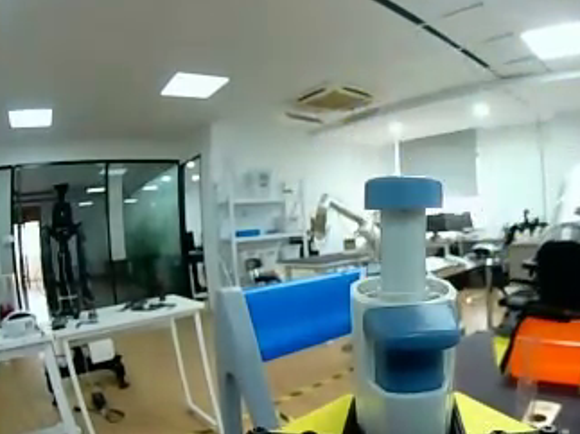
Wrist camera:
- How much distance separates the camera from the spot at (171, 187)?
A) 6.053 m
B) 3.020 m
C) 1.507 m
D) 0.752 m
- A) 6.053 m
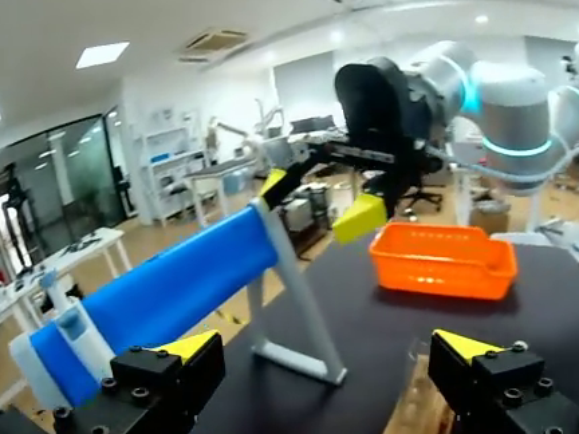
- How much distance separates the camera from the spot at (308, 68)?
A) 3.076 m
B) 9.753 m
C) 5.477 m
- C) 5.477 m
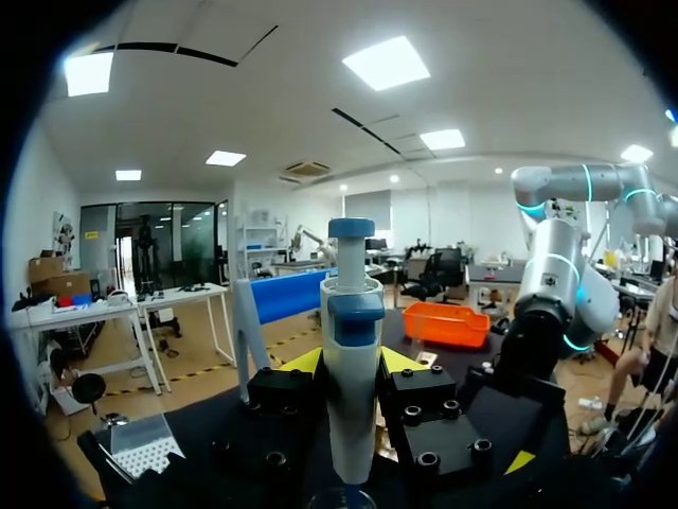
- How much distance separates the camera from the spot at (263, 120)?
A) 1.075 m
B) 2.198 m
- B) 2.198 m
